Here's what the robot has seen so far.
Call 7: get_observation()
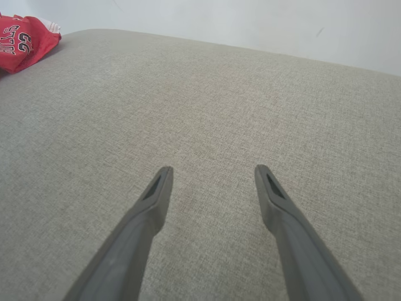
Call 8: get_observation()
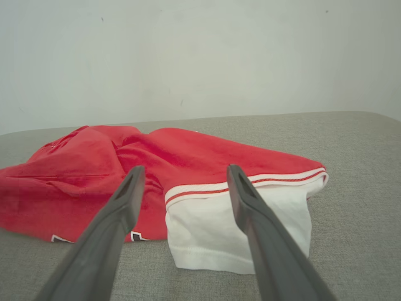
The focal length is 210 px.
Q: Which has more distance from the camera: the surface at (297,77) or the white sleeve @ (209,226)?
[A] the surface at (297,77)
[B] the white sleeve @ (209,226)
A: A
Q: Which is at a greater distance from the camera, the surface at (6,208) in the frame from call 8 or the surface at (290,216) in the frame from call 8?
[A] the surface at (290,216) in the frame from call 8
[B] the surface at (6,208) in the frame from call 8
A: B
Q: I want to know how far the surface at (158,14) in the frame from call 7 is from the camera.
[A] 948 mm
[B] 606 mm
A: B
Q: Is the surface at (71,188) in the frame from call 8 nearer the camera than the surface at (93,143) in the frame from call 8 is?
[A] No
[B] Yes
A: B
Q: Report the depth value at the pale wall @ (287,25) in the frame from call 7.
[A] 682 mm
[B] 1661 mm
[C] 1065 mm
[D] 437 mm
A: D
